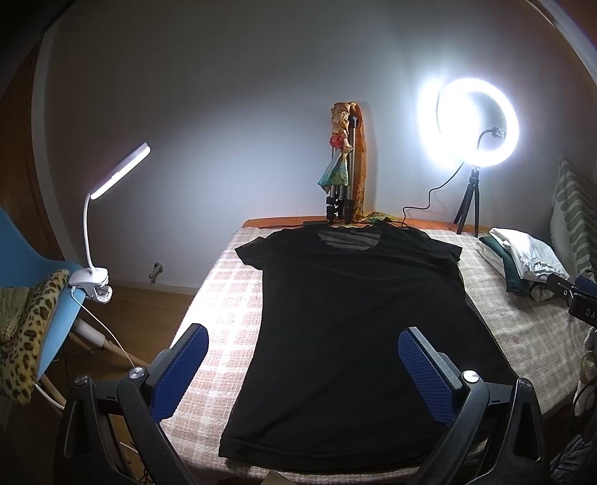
[request] depth of the point at (311, 437)
[reply] 19.3 cm or so.
[request] What distance separates the point at (400, 366) from the point at (198, 220)?
[reply] Best guess: 73.5 cm.
[request] What's the depth to the point at (198, 220)?
[reply] Close to 73.6 cm.
